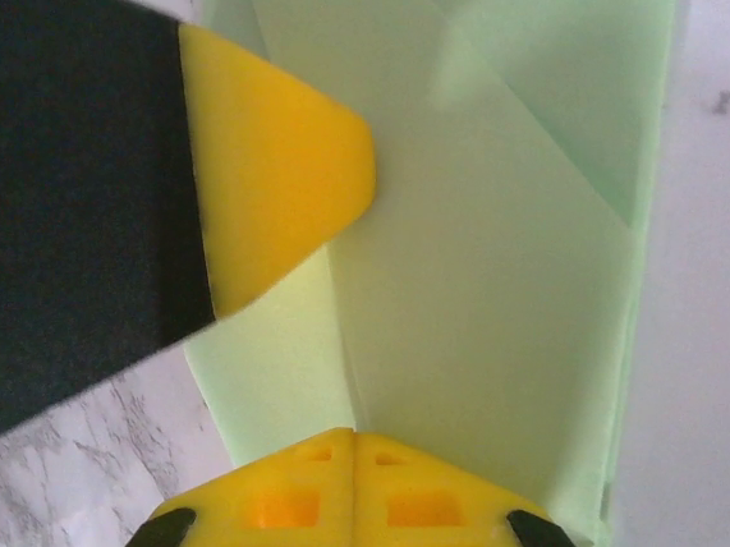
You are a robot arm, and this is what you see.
[INFO] which nearer the spot at (127,459) or the spot at (643,72): the spot at (643,72)
[INFO] the spot at (127,459) to the spot at (518,22) straight line: 15.1 centimetres
[INFO] Euclidean the spot at (554,403)–the spot at (532,313): 1.3 centimetres
[INFO] the spot at (554,403) z-depth: 7.5 centimetres
